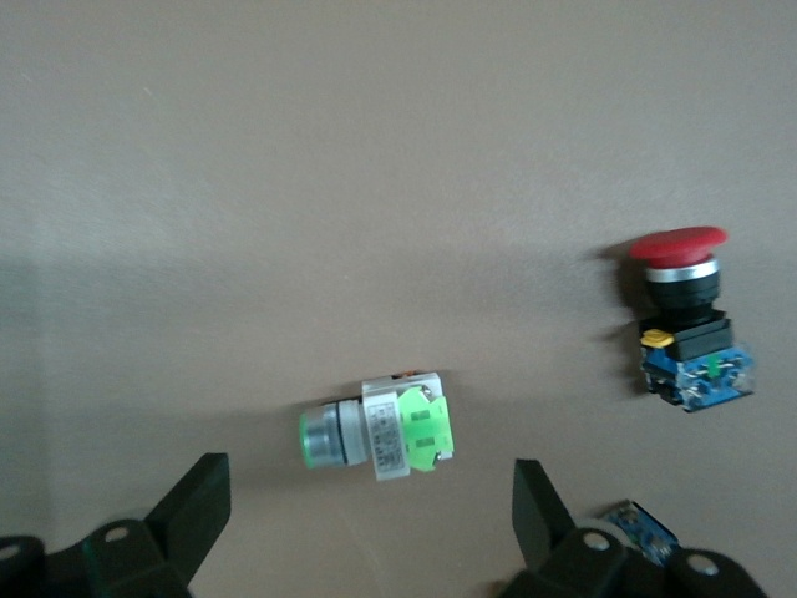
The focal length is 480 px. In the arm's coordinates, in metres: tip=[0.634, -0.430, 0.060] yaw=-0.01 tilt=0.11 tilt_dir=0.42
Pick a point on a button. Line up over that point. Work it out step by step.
Button: at (374, 430)
Going straight down, the gripper lands at: (369, 452)
Offset right in the picture ≈ 0.002 m
Offset up in the picture ≈ 0.010 m
Picture right, in the arm's axes = (cos(yaw), sin(yaw)) = (cos(-0.01), sin(-0.01)) = (1.000, -0.010)
Picture up, in the arm's axes = (-sin(yaw), cos(yaw)) = (0.010, 1.000)
Move = offset right * picture right + offset up * picture up = 0.002 * (1.000, -0.010) + 0.010 * (0.010, 1.000) = (0.002, 0.010) m
New position = tip + move = (0.634, -0.430) + (0.002, 0.010) = (0.636, -0.420) m
Distance to move = sqrt(0.002^2 + 0.010^2) = 0.010 m
Lined up before moving (within 0.02 m)? 0.010 < 0.02, so yes
